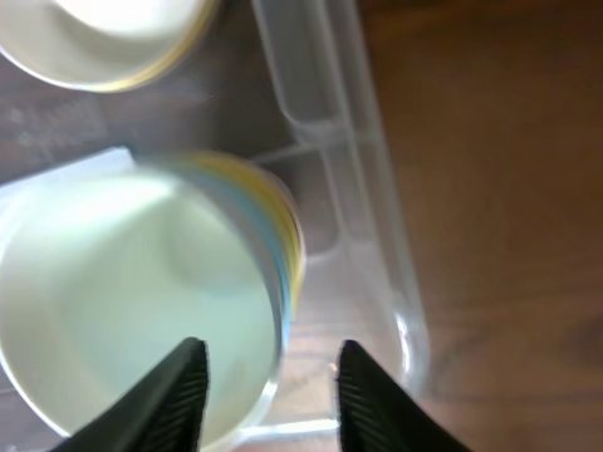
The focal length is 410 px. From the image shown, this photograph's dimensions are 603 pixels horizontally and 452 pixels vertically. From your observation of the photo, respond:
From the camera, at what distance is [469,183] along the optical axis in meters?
0.24

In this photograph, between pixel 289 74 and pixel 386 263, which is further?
pixel 386 263

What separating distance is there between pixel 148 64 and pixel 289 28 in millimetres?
91

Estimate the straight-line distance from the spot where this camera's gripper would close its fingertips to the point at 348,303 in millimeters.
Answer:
172

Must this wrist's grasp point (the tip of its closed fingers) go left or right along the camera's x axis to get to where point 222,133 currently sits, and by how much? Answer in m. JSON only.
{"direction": "left", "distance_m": 0.039}

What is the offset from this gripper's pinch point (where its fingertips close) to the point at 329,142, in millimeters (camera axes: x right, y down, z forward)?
(24, -83, 146)

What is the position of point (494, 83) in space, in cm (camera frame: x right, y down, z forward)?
(10.4, -7.8, 23.0)

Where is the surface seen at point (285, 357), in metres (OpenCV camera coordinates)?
(-0.011, 0.088, 0.273)

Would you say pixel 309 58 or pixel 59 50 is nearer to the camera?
pixel 59 50

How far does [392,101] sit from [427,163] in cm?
4.1

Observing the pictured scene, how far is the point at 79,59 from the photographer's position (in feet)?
0.63

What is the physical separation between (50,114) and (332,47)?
17.6 centimetres

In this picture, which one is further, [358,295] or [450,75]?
[358,295]

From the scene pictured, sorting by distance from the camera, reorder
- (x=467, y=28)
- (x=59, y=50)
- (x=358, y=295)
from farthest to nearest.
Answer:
(x=358, y=295) > (x=467, y=28) > (x=59, y=50)

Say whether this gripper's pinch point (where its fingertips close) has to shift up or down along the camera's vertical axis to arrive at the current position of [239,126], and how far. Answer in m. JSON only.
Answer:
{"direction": "up", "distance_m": 0.094}

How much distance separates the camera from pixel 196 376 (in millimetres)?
92

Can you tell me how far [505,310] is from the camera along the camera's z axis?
0.26 meters

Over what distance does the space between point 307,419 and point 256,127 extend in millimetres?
199

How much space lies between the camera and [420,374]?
269 mm

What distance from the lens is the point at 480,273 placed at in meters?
0.25

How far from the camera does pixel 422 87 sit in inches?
9.13

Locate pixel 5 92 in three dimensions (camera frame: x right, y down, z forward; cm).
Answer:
(-18.5, -8.4, 23.9)

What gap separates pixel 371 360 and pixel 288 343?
0.634ft

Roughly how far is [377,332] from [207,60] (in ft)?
0.64

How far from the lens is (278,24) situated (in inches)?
8.95

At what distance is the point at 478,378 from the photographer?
0.27 m

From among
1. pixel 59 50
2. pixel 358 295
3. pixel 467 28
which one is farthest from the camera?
pixel 358 295
